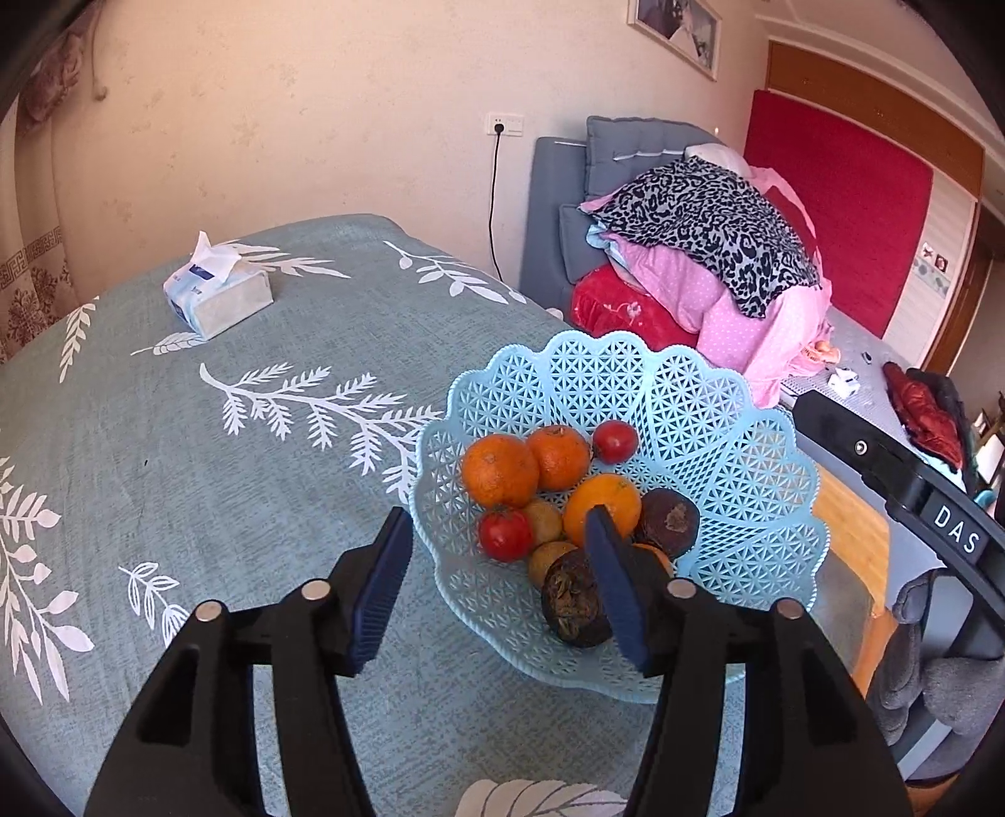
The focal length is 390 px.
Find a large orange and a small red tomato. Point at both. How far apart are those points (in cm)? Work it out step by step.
Large orange: at (497, 466), depth ≈ 18.2 cm
Small red tomato: at (615, 440), depth ≈ 22.6 cm
Difference across the image ≈ 7.2 cm
Depth difference = 22.6 - 18.2 = 4.4 cm
Total distance = √(difference across the image² + depth difference²) = √(7.2² + 4.4²) = 8.4 cm
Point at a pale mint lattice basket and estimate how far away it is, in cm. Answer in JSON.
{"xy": [730, 455], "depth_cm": 21.4}
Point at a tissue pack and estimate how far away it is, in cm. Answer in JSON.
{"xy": [218, 288], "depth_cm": 28.8}
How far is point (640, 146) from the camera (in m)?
1.33
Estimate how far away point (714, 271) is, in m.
1.05
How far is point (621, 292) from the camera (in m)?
1.42
